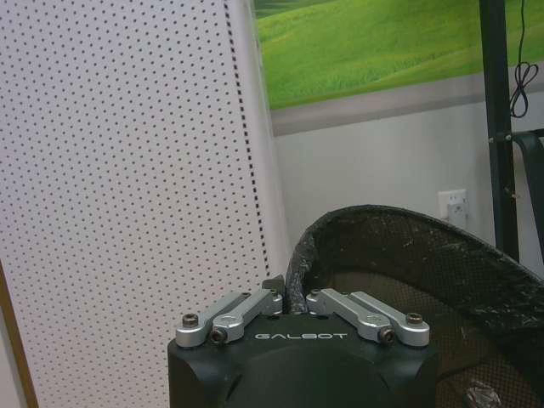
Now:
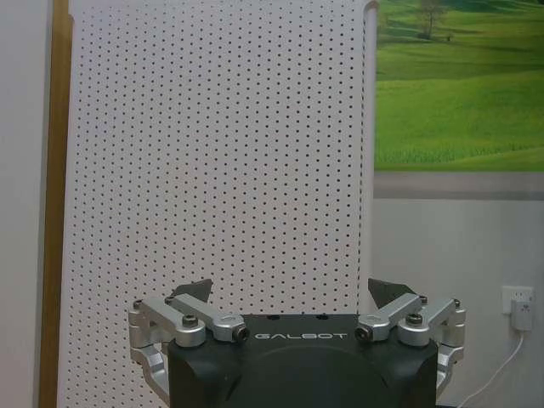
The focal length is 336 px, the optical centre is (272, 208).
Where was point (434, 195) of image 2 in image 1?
[364, 118]
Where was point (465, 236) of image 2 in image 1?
[398, 152]
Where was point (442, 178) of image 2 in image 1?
[369, 99]
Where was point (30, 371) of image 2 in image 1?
[0, 341]
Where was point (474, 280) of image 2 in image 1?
[412, 192]
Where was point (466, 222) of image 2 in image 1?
[397, 138]
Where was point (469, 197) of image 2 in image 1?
[397, 113]
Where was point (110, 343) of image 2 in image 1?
[57, 303]
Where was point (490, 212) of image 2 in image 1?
[419, 124]
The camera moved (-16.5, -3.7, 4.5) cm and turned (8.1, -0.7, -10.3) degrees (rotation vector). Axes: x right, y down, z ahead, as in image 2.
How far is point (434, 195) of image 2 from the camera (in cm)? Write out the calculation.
Same point in image 1: (364, 118)
Lens distortion: small
With the camera's turn undone = (364, 118) rotated by (-8.1, 0.7, 10.3) degrees = (376, 185)
Disparity in x = 376 - 434 = -58 px
Pixels from centre = 376 - 272 = 104 px
Depth = (focal length × move right - pixels from centre × move ahead) / disparity = (336 × (-16.5) - 104 × 4.5) / (-58) = (-5544 - 468) / (-58) = -6012 / (-58) = 103.7 cm
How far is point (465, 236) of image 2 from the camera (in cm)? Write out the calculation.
Same point in image 1: (398, 152)
Lens distortion: small
With the camera's turn undone = (398, 152) rotated by (-8.1, 0.7, 10.3) degrees = (405, 223)
Disparity in x = 405 - 465 = -60 px
Pixels from centre = 405 - 272 = 133 px
Depth = (focal length × move right - pixels from centre × move ahead) / disparity = (336 × (-16.5) - 133 × 4.5) / (-60) = (-5544 - 598.5) / (-60) = -6142.5 / (-60) = 102.4 cm
